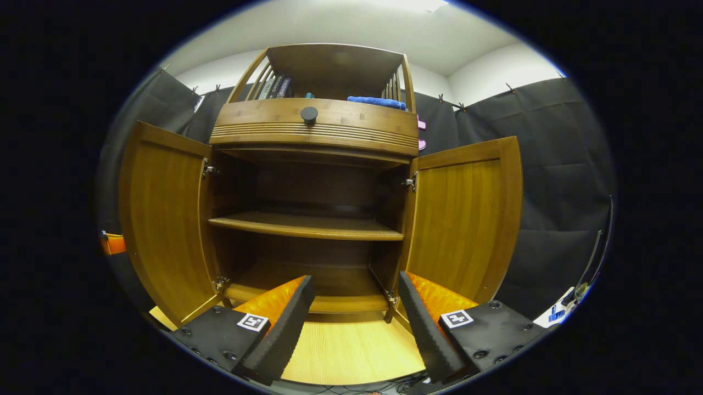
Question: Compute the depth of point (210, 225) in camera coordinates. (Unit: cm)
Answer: 36.1 cm.

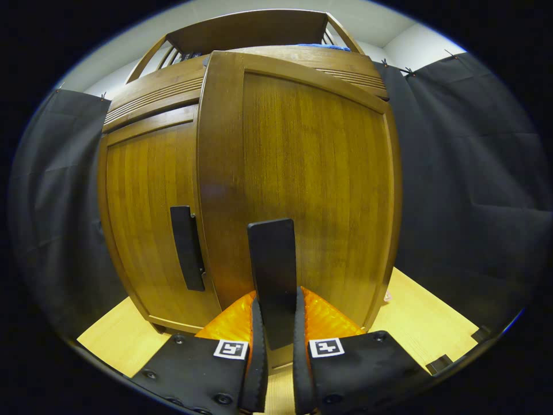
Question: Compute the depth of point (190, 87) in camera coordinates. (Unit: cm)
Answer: 22.0 cm.

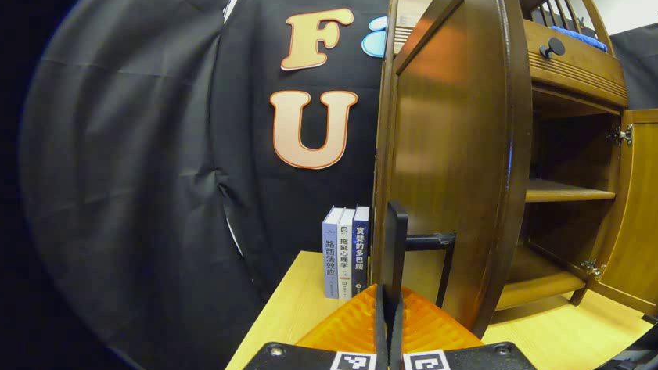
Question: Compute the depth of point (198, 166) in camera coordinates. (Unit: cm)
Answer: 71.9 cm.

